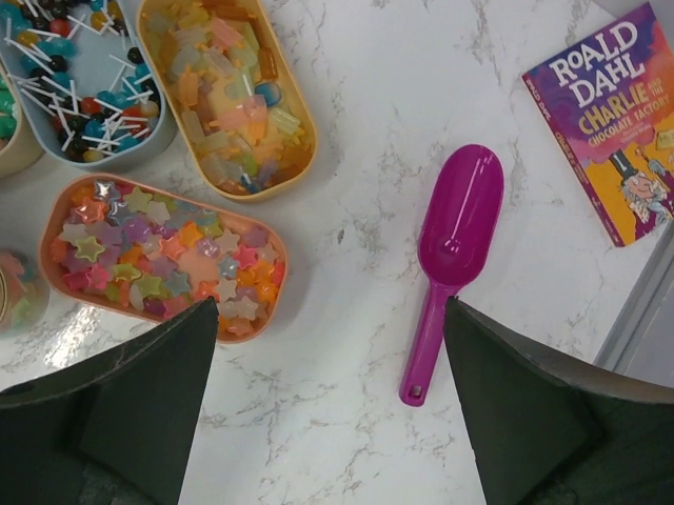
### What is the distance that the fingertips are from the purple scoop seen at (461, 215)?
The gap is 0.240 metres.

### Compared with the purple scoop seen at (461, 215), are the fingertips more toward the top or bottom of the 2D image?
The fingertips are closer to the bottom edge than the purple scoop seen at (461, 215).

